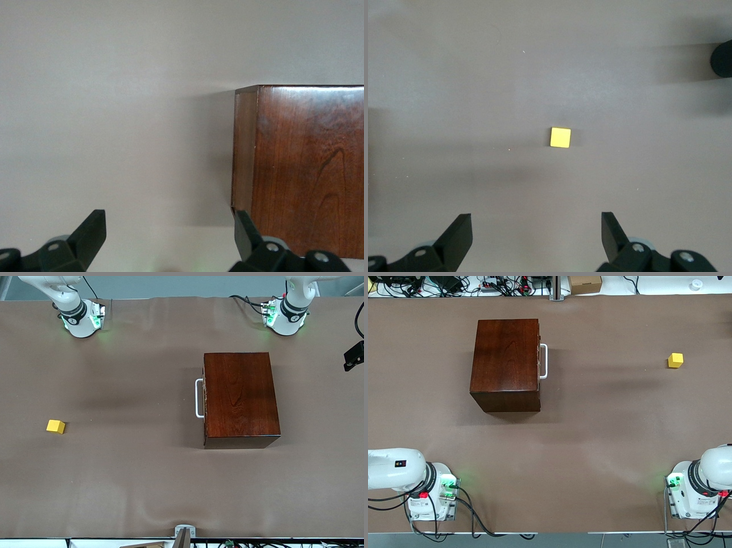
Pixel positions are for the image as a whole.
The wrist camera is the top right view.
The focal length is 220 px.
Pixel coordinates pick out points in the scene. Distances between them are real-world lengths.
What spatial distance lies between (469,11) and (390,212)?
0.628m

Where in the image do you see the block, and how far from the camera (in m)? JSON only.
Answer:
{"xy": [561, 138], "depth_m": 0.576}

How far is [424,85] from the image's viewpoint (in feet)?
1.996

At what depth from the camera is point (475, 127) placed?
24.47 inches

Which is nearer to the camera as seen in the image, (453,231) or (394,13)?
(453,231)

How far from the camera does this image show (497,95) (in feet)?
2.003

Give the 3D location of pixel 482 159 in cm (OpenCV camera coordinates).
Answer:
(-19.8, 6.4, 63.2)

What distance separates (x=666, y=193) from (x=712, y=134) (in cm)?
21.0

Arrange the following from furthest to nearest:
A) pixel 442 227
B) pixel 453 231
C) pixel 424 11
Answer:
pixel 442 227, pixel 424 11, pixel 453 231

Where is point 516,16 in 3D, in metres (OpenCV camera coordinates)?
(-0.094, -0.324, 0.584)

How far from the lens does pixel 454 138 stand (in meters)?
0.626

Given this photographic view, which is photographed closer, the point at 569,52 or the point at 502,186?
the point at 569,52

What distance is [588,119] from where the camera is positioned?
61.6 cm

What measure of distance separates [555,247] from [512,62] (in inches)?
21.76

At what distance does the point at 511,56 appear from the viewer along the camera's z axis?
1.959 feet

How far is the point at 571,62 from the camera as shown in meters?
0.598

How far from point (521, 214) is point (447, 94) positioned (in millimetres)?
408

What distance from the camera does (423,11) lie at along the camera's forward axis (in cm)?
58.4
